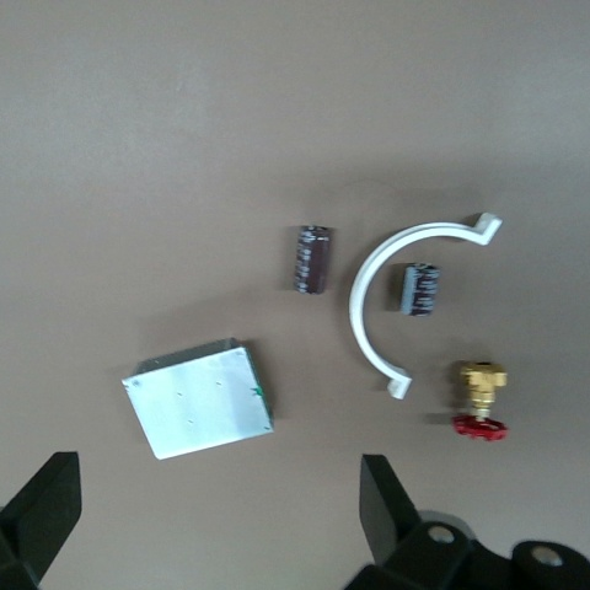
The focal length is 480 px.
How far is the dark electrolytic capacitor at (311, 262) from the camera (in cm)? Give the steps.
Real size ≈ 6.2 cm
Edges: (309, 293), (315, 227)
Size in the image = √((315 − 309)² + (293 − 227)²) = 66 px
Distance from the camera = focal length × real size ÷ size in the image = 480 × 6.2 ÷ 66 = 45.1 cm
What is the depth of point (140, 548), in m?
0.589
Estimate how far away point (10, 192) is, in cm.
46.6
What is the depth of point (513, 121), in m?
0.424
